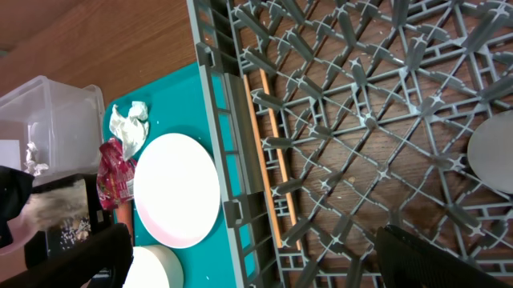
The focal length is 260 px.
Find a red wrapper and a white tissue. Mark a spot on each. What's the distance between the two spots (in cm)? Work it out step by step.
Red wrapper: at (116, 170), depth ≈ 48.9 cm
White tissue: at (129, 129), depth ≈ 46.2 cm
Gap in the image plane ≈ 8.6 cm
Depth gap = 48.9 - 46.2 = 2.7 cm
Straight-line distance = √(gap in the image plane² + depth gap²) = √(8.6² + 2.7²) = 9.0 cm
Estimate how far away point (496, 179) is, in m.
0.231
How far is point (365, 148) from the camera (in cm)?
30.8
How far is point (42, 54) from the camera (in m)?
0.667
